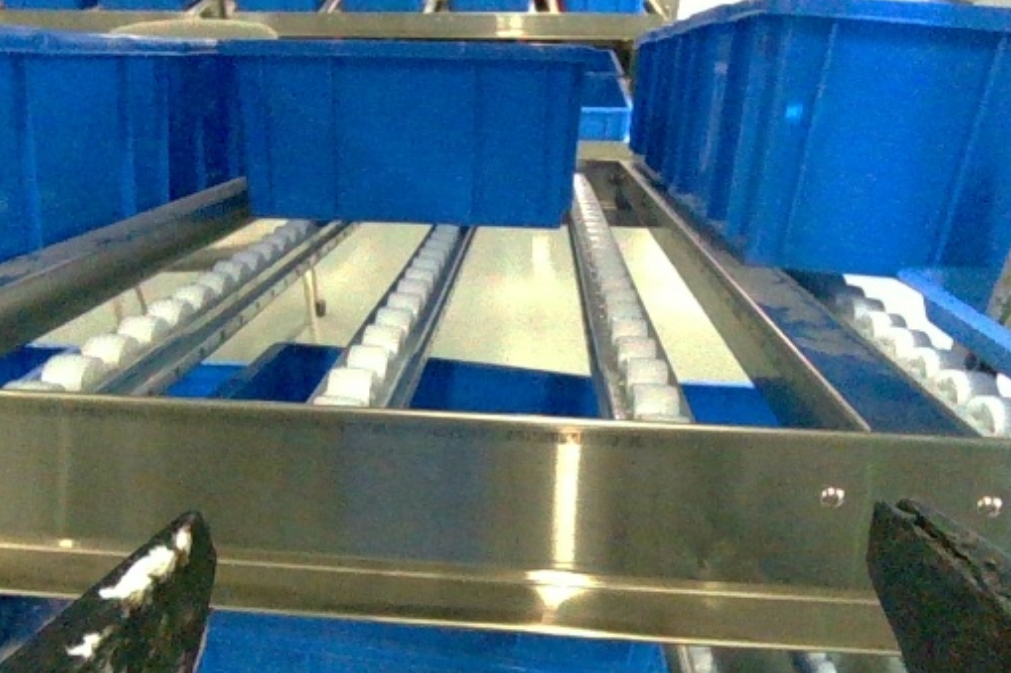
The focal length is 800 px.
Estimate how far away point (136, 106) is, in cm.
67.5
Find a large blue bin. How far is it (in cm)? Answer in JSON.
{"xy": [870, 137], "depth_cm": 51.7}
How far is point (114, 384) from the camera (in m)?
0.432
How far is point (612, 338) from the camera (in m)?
0.500
